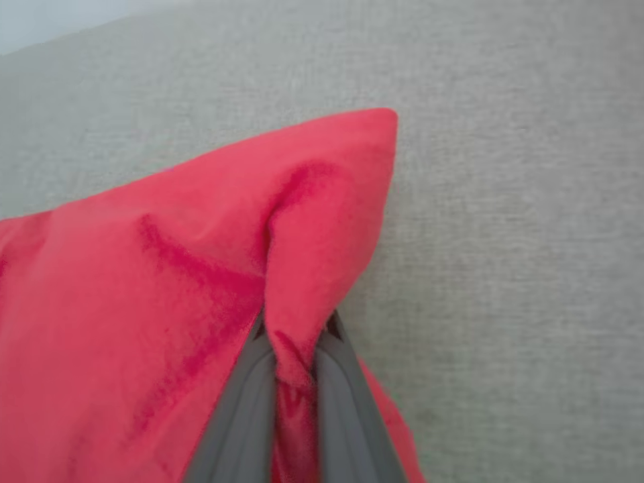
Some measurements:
- Where along the depth axis is the spot at (540, 168), counting from the camera? Tell me briefly.
- 133 mm or so.
- How far apart, point to point, are the spot at (535, 447) and the spot at (479, 200)? Tell me briefly.
- They're about 85 mm apart.
- Find the distance between the spot at (479, 200) and the camera. Tell me briefly.
- About 133 mm from the camera.
- What's the as-the-crow-flies distance from the spot at (442, 371) to the spot at (563, 414)? Tell me briefly.
- It's about 37 mm.
- how far is it the spot at (617, 191) to the spot at (540, 168)
Tell me briefly.
- Estimated: 26 mm.
- From the camera, how far is the spot at (442, 371)? Tell me briefly.
- Somewhere near 116 mm.
- Tell me whether the spot at (563, 414) is closer to the camera than the spot at (406, 194).
- yes
- what depth is the spot at (617, 191) at
Tell me briefly.
- It's about 123 mm away.
